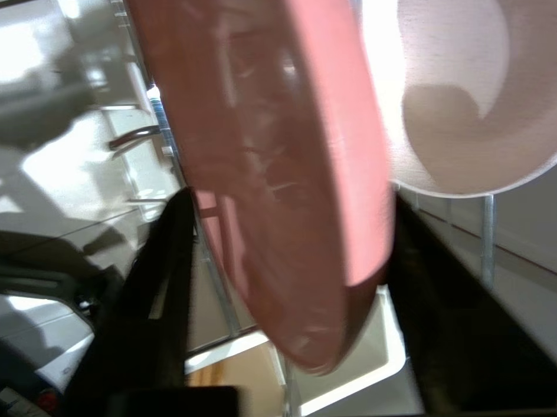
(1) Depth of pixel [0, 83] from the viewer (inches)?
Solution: 23.1 inches
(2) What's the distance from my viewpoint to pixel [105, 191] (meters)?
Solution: 0.679 meters
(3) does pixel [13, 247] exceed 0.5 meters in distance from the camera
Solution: yes
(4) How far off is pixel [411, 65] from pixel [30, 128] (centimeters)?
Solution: 63.4 centimeters
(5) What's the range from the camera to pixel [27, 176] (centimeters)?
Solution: 63.9 centimeters
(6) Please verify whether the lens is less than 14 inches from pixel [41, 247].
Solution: no
